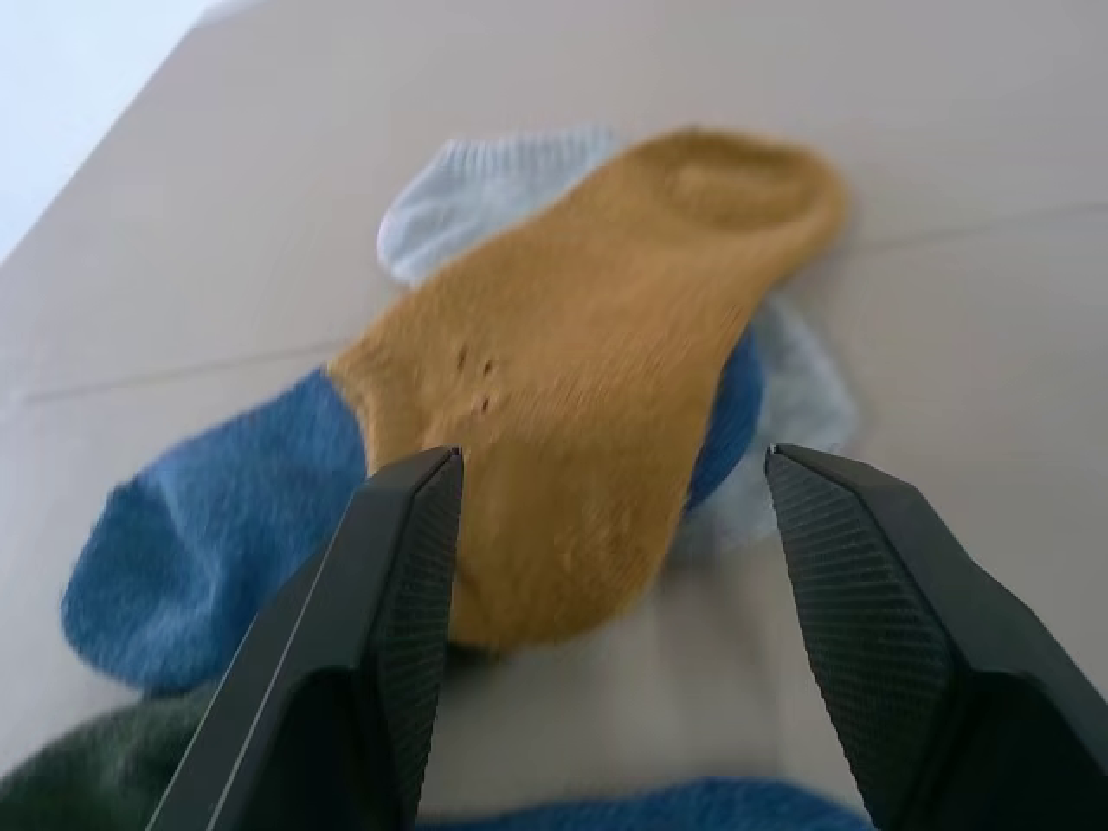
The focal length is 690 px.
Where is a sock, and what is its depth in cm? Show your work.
Position in the image: (194, 544)
Opposite edges: (99, 668), (326, 380)
Apparent size = sqrt((326 - 99)^2 + (668 - 380)^2) = 367 px
Physical size ≈ 7.8 cm
Depth = focal length * physical size / apparent size = 690 * 7.8 / 367 = 14.7 cm
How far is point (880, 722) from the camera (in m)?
0.070
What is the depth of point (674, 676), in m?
0.126
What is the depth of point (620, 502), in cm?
12.9
